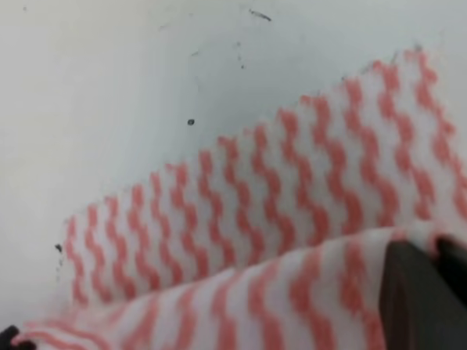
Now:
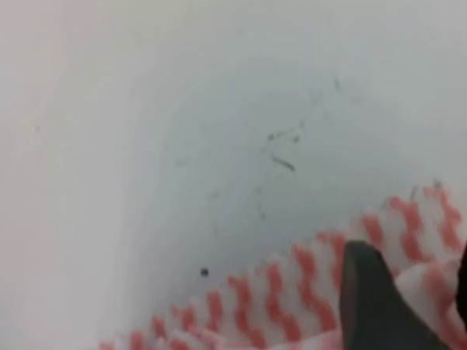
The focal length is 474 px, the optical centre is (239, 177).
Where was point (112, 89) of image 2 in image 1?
out of view
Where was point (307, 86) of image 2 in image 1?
out of view
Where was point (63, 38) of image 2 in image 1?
out of view
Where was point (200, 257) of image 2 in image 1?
[186, 109]
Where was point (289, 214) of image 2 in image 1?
[266, 63]
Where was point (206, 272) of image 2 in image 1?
[192, 122]
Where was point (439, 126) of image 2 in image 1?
out of view
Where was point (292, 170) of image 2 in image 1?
[269, 21]
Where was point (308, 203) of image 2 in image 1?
[284, 50]
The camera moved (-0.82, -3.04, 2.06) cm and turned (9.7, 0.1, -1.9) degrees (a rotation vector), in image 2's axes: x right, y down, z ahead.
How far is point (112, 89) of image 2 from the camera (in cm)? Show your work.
Same point in image 1: out of view, so can't triangulate
Depth ≈ 28.8 cm
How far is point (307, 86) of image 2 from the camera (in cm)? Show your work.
Same point in image 1: out of view, so can't triangulate
Depth ≈ 22.3 cm
